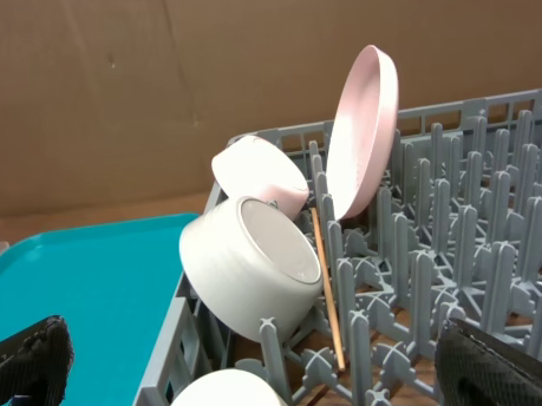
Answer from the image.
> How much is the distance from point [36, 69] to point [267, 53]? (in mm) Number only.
355
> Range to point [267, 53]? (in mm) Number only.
546
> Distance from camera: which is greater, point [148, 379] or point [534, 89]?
point [534, 89]
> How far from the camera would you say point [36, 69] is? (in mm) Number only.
562
